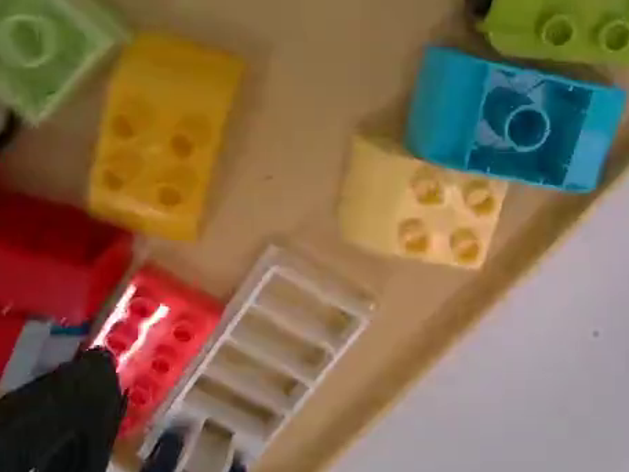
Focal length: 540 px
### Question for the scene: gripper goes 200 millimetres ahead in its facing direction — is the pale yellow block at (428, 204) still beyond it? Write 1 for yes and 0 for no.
0

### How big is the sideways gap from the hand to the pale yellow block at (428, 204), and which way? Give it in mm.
About 13 millimetres right, I think.

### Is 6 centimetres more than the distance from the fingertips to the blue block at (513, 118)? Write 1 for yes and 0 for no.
0

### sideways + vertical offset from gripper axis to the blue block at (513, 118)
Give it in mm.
Move 38 millimetres right and 20 millimetres up.

